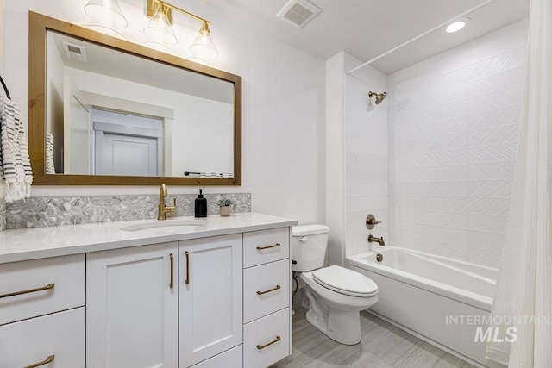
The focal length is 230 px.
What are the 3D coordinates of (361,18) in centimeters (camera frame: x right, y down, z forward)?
(65, -126, 179)

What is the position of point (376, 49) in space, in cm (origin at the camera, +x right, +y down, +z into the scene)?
(95, -127, 222)

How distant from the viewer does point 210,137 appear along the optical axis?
65.6 inches

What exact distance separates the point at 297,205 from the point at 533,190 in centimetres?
146

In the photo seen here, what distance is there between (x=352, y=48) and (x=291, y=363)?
2.57 m

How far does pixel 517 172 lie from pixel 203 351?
178 centimetres

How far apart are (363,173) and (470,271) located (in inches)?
47.9

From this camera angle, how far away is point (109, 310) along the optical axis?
87cm

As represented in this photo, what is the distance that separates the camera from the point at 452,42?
2.09 m

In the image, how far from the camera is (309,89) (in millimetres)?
2246

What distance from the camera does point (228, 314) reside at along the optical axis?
114cm

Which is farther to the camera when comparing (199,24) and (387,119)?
(387,119)

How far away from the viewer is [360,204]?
236 cm

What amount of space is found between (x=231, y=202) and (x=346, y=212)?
3.68 feet

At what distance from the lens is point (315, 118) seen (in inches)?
90.1

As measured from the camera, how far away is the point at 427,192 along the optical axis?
7.68 ft

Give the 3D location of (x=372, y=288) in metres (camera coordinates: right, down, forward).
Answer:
(0.64, 0.70, 1.57)

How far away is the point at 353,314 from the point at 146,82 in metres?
2.06

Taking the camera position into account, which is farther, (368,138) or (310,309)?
(368,138)

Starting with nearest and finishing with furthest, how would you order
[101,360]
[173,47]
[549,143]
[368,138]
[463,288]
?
[101,360]
[549,143]
[173,47]
[463,288]
[368,138]

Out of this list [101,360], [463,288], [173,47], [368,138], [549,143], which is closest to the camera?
[101,360]

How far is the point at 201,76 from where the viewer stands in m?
1.63

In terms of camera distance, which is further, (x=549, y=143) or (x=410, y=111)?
(x=410, y=111)
